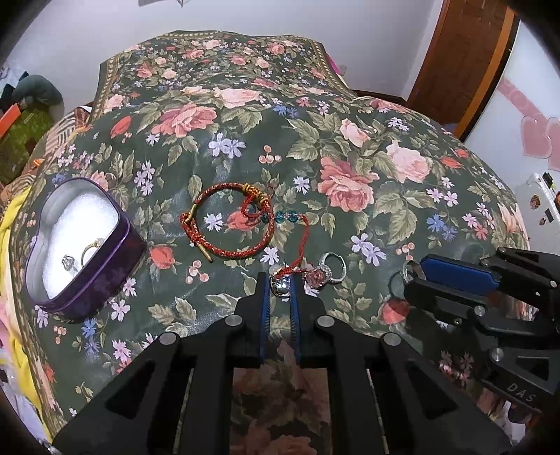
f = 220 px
i need the depth for the point at [178, 279] 4.5 inches
Depth check: is the point at [418, 215] in front of the point at [444, 99] from the camera's point of view? Yes
Depth estimate for the point at [238, 147], please. 6.2 inches
What is the distance between the camera and the point at [316, 202]? 6.5 inches
camera to the point at [377, 249] distance pls 5.7 inches
From this vantage point, how far off is the point at [456, 258]? 4.4 inches
Distance between the point at [238, 147] and the point at [178, 279] please 4.2 inches
